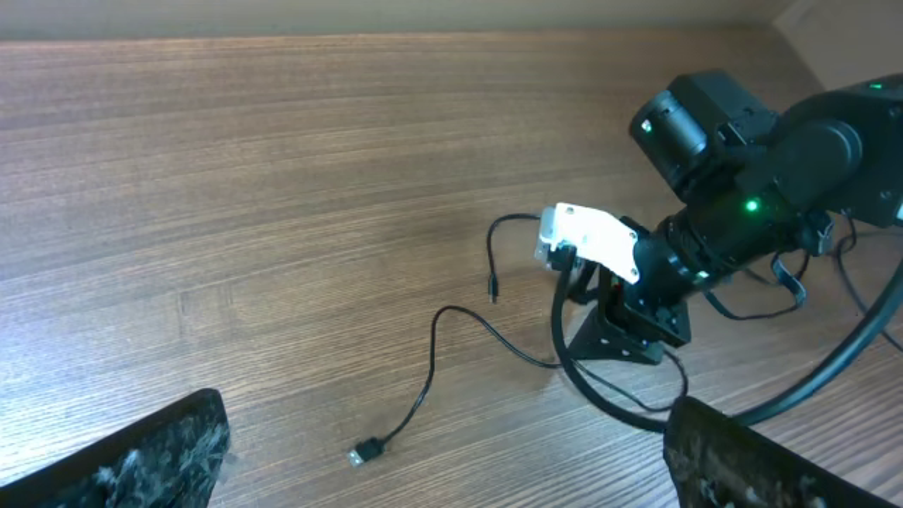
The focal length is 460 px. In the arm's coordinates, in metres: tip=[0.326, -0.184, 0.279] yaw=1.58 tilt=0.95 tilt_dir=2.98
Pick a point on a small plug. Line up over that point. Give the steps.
Small plug: pixel (368, 449)
Spot straight below the gripper: (361, 466)
Gap right in the image ≈ 0.004 m
Gap up in the image ≈ 0.013 m
Image right, in the arm's axes = (cos(yaw), sin(yaw)) = (cos(1.58), sin(1.58)) = (-0.009, 1.000)
Image up, in the arm's axes = (-sin(yaw), cos(yaw)) = (-1.000, -0.009)
Move = gap right × image right + gap up × image up = 0.004 × (-0.009, 1.000) + 0.013 × (-1.000, -0.009) = (-0.013, 0.004) m
New position = tip + move = (0.326, -0.184) + (-0.013, 0.004) = (0.313, -0.180) m
Distance to move = √((-0.013)² + 0.004²) = 0.014 m
Lined up before moving (within 0.02 m)? 0.014 < 0.02, so yes
